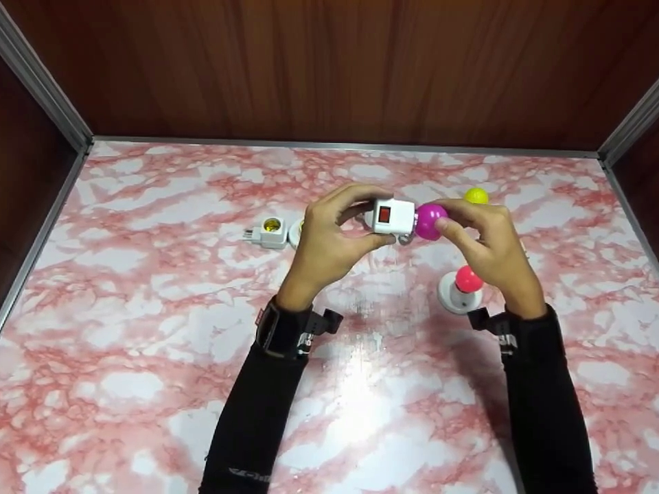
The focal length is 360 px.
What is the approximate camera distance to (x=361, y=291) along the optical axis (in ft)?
2.016

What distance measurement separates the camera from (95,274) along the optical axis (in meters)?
0.629

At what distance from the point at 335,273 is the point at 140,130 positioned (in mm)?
647

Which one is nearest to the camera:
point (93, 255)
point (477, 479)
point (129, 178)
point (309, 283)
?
point (309, 283)

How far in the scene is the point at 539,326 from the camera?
39.4 centimetres

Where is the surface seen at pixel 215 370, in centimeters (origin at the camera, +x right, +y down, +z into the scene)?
(-16.7, 18.3, 54.7)

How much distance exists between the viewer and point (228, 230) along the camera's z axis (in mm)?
677

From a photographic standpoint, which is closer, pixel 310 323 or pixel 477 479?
pixel 310 323

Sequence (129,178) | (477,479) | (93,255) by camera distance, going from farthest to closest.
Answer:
1. (129,178)
2. (93,255)
3. (477,479)

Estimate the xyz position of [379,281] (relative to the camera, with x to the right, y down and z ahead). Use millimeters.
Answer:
(88, 59, 624)

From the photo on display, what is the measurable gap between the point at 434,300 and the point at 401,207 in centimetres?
25.6

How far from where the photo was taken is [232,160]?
76.7cm

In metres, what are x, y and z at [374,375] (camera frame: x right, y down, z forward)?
(0.069, 0.195, 0.543)

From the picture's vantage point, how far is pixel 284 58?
67.6cm

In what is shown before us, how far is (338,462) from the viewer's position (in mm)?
483

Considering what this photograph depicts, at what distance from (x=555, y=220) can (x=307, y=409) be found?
0.592m

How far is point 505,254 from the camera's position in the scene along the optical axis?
0.386m

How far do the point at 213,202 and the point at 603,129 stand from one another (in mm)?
863

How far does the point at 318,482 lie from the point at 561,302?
1.605 feet

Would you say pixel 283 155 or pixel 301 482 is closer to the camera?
pixel 301 482

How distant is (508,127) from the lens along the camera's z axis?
0.789 meters

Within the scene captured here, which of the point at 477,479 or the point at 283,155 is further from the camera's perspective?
the point at 283,155

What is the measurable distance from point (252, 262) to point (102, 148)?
1.376ft
